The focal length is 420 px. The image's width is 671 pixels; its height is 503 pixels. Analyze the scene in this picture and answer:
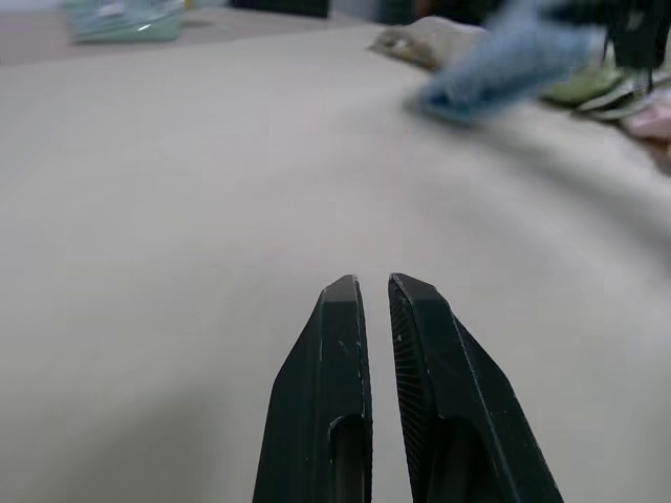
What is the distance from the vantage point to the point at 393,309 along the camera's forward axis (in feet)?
0.29

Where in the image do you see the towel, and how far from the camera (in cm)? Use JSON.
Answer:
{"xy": [502, 69], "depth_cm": 33.3}

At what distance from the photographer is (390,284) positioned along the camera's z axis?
9.4 cm

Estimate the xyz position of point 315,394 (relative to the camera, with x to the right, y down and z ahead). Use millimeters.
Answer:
(-3, 21, 60)

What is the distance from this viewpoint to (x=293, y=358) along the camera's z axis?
0.225 feet

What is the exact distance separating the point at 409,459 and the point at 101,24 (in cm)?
54.6

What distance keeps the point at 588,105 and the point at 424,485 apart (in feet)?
1.72

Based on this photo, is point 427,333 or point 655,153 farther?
point 655,153

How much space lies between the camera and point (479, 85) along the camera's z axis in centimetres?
35.3

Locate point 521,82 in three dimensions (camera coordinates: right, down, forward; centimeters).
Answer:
(15.4, -14.1, 33.6)

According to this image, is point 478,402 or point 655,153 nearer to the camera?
point 478,402

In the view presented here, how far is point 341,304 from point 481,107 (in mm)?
350

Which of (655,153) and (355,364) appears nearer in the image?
(355,364)

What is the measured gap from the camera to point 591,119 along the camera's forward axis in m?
0.47

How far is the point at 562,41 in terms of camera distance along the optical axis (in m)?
0.30

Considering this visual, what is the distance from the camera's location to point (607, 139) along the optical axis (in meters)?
0.42

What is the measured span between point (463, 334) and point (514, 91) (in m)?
0.34

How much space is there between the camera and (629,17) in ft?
0.88
